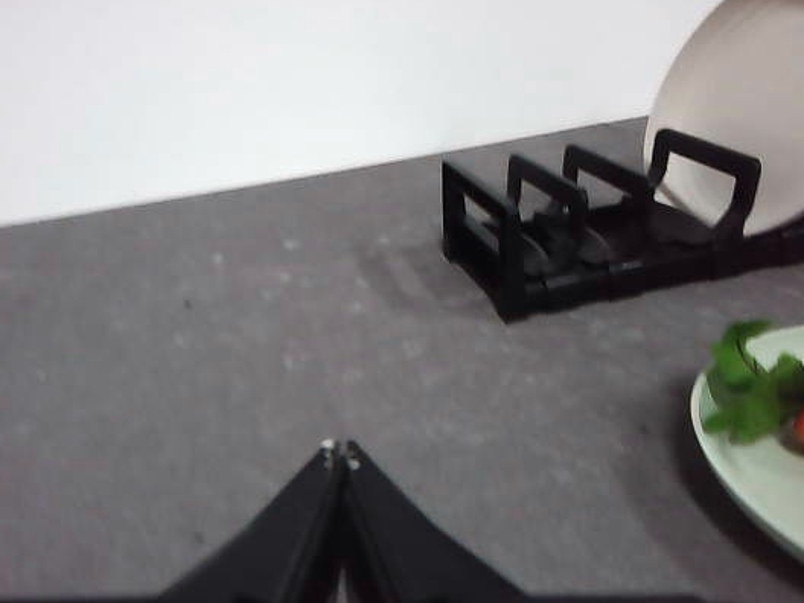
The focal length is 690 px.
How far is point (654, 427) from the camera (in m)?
0.345
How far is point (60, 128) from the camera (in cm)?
70.9
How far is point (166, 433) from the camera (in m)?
0.384
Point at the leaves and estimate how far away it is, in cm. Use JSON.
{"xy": [754, 390], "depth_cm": 31.0}
